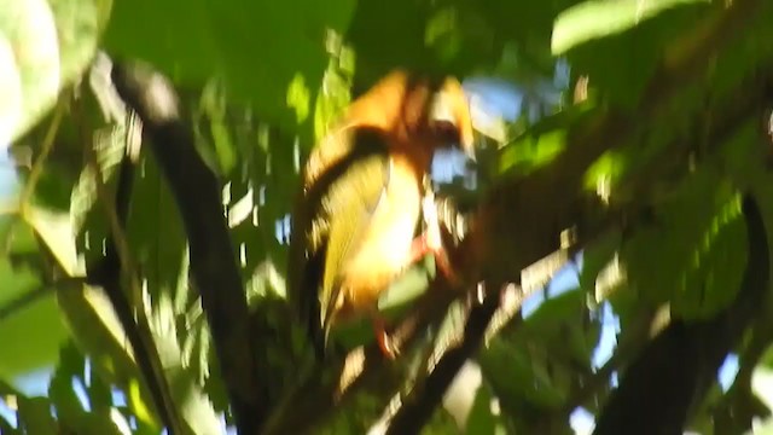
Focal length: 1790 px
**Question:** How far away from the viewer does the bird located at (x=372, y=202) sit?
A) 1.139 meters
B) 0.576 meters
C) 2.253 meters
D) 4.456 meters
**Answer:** B

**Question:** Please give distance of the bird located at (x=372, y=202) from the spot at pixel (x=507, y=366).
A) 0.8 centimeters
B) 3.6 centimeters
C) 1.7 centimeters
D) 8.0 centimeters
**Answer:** D

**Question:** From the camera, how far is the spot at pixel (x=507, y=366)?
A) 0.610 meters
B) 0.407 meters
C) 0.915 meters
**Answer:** A

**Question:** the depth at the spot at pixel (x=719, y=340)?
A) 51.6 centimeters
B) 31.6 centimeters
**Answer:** A

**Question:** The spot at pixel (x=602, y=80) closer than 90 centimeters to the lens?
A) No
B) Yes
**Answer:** B

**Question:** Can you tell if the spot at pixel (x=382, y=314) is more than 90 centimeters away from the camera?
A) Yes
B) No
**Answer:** B

